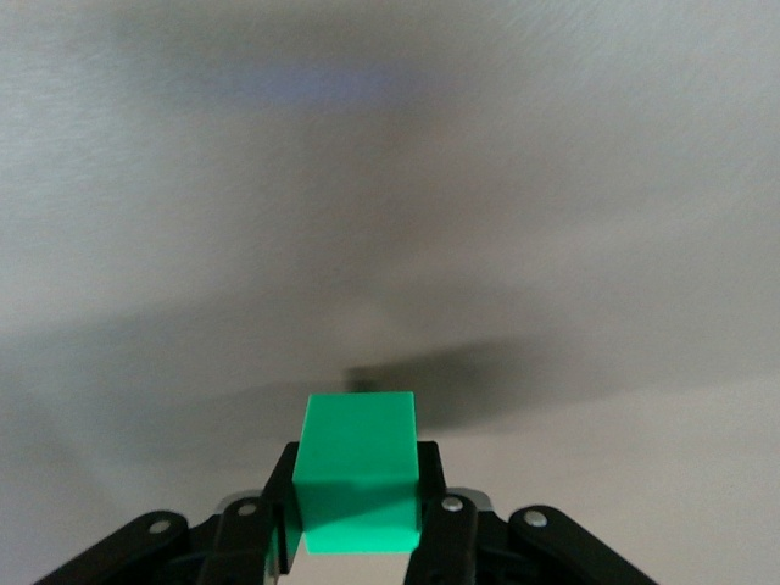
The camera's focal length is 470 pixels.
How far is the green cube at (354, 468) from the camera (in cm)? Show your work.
Actual span: about 4.6 cm
Endpoints: (354, 394), (354, 553)
Span in the image = 553 - 394 = 159 px
Distance = focal length * actual span / span in the image = 470 * 4.6 / 159 = 13.6 cm
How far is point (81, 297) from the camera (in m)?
0.16
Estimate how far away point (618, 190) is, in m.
0.14
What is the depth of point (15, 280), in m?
0.16
